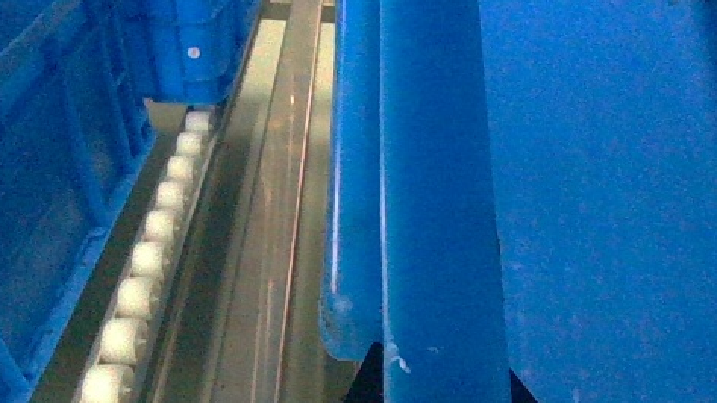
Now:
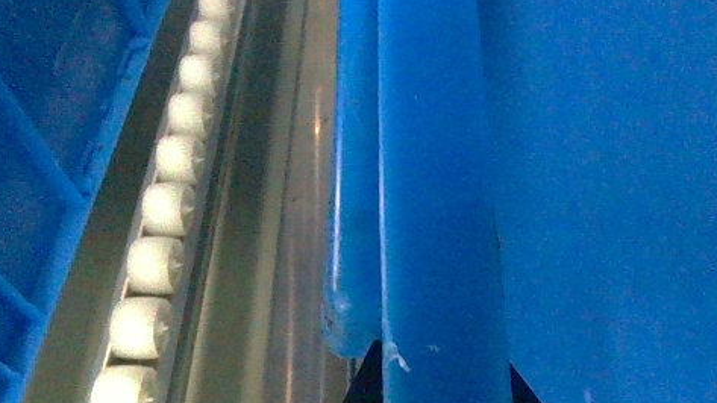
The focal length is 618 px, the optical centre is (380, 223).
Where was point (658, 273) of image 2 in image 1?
out of view
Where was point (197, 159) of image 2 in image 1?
[139, 341]
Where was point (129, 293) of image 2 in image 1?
out of view
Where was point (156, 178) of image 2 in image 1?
[99, 358]
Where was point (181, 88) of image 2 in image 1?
[131, 272]
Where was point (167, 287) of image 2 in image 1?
out of view
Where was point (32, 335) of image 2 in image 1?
out of view
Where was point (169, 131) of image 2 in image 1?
[115, 312]
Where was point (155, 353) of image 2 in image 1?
out of view
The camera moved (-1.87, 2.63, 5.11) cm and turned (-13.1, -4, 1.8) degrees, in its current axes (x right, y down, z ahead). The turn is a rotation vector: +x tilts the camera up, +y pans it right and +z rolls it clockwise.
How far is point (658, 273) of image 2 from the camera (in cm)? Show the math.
In image 1: out of view, so can't triangulate
Depth ≈ 24.8 cm
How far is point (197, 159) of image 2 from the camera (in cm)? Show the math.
In image 1: (139, 341)
Lens distortion: small
With the camera's turn undone = (139, 341) rotated by (13.1, 4, -1.8) degrees = (193, 204)
Shift in y = 204 − 159 = 45 px
Pixels from centre = 204 − 223 = -19 px
Depth = (focal length × move down − pixels from centre × move ahead) ÷ shift = (618 × 2.63 − (-19) × 5.11) ÷ 45 = (1625.34 − (-97.09)) ÷ 45 = 1722.43 ÷ 45 = 38.3 cm
